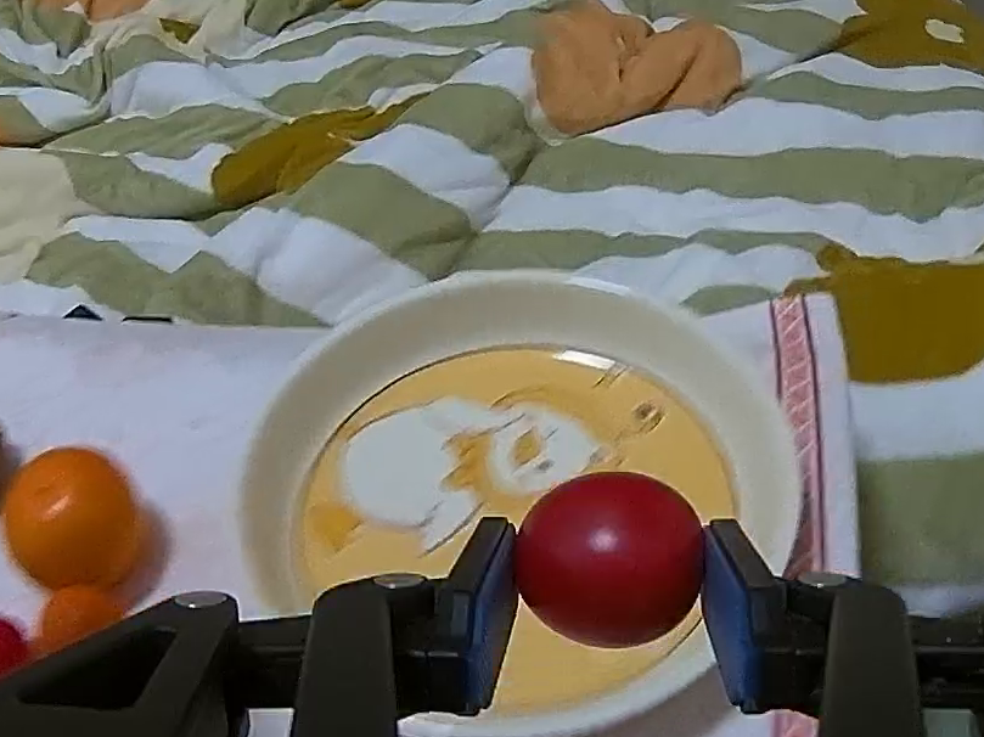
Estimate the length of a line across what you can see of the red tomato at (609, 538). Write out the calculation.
Physical size ≈ 2.6 cm
Edges: (609, 473), (609, 646)
Size in the image = 646 − 473 = 173 px
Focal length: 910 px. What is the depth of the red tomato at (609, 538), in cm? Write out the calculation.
Distance = focal length × physical size / size in the image = 910 × 2.6 / 173 = 13.7 cm
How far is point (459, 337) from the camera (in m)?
0.378
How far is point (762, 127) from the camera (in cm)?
84.6
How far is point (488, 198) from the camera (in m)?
0.783
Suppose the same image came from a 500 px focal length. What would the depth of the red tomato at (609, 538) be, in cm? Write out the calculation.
Distance = focal length × physical size / size in the image = 500 × 2.6 / 173 = 7.5 cm
